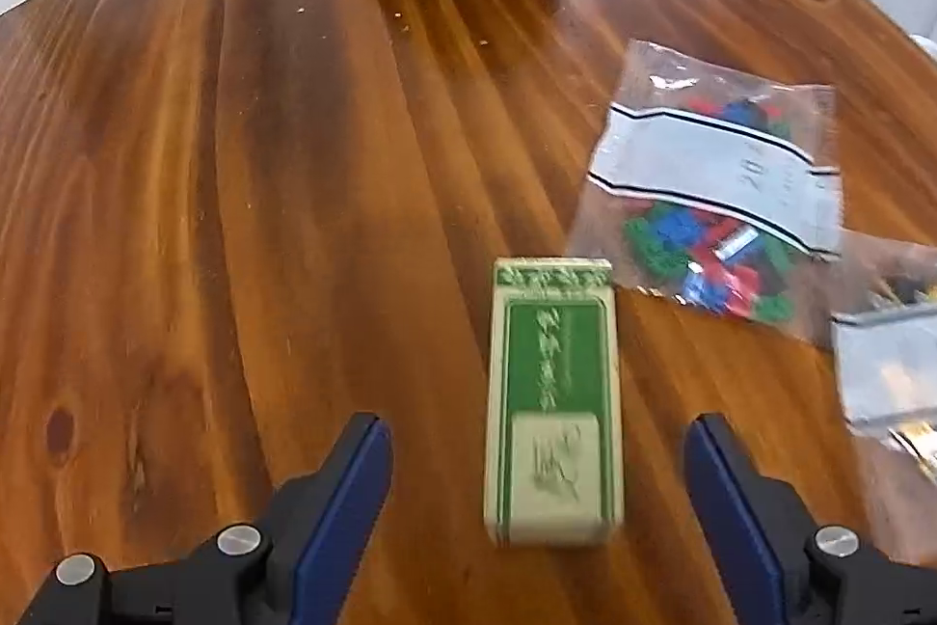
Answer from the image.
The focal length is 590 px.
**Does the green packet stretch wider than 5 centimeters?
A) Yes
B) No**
B

